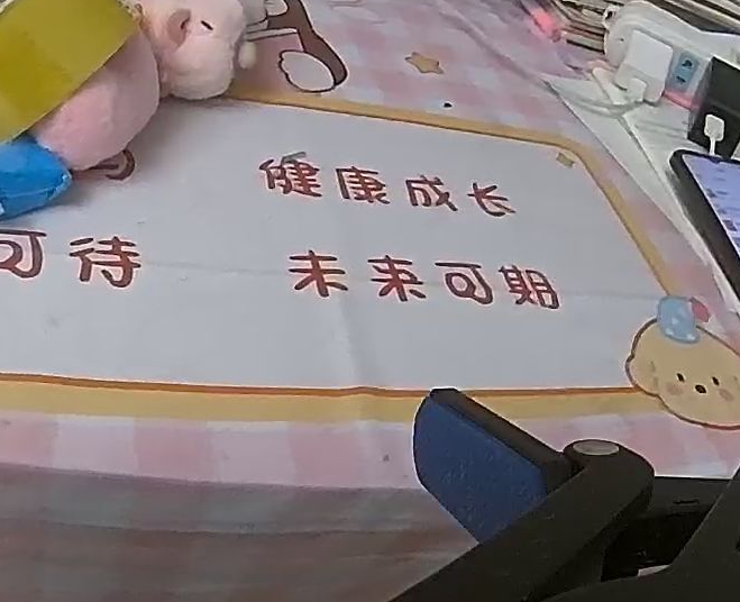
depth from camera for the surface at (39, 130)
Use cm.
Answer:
Looks like 31 centimetres.
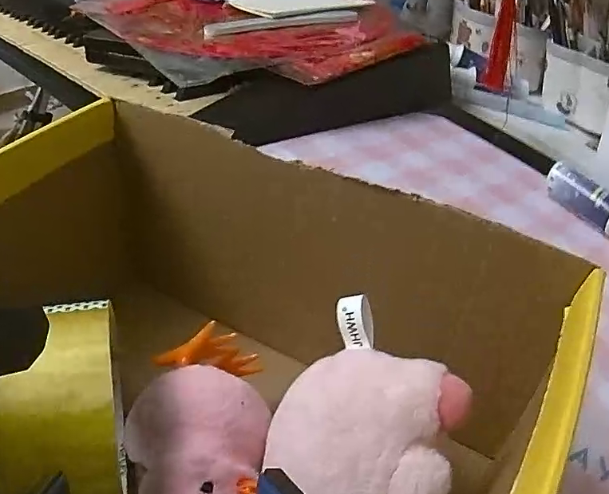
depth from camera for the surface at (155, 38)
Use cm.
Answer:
Looks like 58 centimetres.
